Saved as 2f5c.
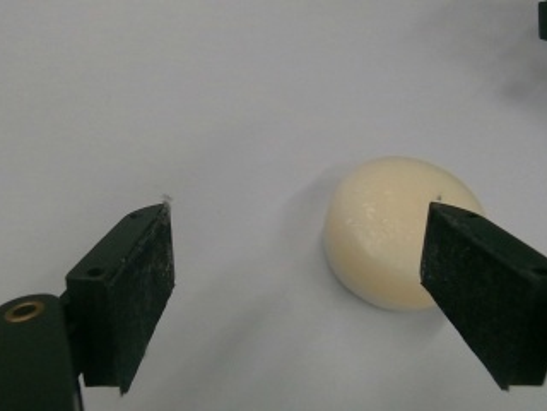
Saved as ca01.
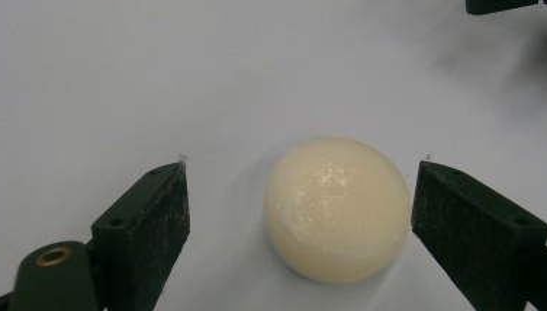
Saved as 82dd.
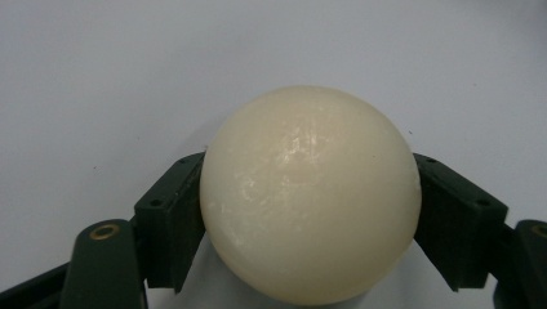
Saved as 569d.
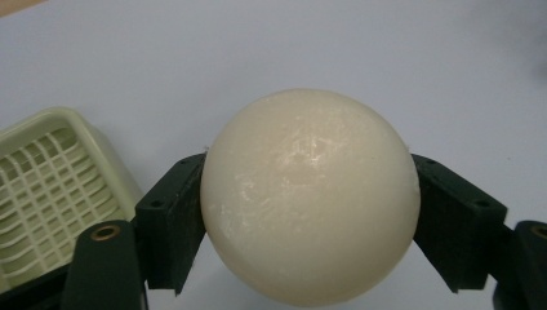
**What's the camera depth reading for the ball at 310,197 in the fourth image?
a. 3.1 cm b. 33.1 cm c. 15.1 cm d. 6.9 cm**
d

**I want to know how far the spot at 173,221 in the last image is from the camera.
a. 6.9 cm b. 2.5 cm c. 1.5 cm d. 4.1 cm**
a

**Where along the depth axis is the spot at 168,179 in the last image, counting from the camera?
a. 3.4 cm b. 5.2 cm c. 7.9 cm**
c

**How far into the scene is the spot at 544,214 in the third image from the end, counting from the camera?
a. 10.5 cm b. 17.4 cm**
b

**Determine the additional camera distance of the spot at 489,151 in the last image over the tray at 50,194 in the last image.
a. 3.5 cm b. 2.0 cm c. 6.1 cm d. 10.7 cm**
a

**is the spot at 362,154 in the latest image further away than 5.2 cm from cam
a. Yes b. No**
a

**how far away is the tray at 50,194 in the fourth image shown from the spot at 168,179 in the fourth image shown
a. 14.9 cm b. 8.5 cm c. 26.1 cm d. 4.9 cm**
a

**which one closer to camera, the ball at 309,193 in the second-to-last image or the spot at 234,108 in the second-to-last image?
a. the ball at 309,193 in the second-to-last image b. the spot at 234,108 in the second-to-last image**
a

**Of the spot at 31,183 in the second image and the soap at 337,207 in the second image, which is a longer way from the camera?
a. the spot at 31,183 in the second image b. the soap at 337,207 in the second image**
a

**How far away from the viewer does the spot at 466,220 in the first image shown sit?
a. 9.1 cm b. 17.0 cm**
a

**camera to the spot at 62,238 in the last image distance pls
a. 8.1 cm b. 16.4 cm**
b

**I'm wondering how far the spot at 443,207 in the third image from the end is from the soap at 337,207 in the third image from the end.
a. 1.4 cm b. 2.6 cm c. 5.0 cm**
c

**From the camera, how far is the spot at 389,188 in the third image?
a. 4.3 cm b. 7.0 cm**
b

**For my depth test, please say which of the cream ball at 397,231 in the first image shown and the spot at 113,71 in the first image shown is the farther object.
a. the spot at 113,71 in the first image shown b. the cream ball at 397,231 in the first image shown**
a

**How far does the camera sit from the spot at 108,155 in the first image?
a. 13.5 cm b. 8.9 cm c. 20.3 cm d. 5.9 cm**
c

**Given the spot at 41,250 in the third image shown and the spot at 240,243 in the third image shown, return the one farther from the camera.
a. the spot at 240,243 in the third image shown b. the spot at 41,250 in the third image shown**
b

